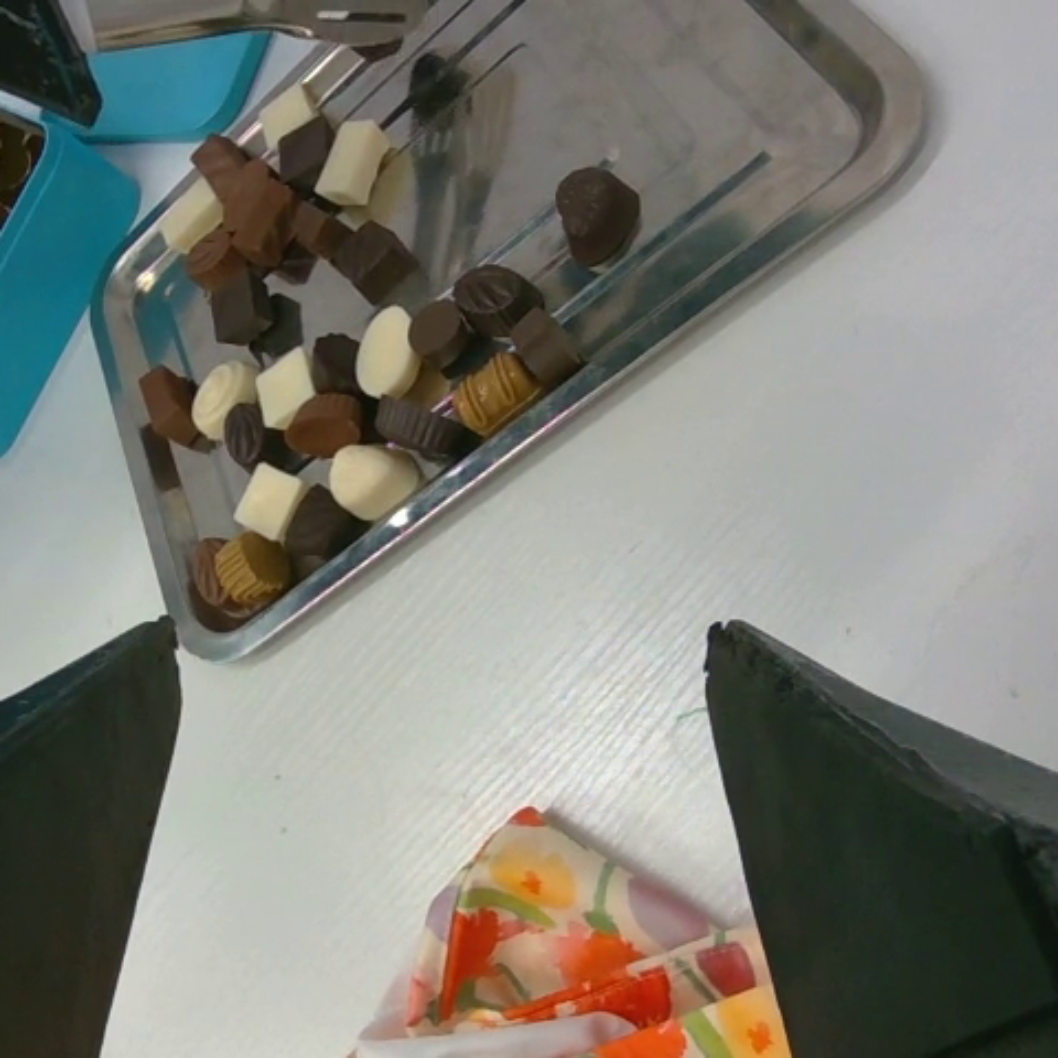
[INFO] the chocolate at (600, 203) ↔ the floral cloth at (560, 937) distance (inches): 9.8
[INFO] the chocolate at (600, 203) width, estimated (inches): 1.2
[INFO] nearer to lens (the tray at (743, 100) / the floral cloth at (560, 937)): floral cloth
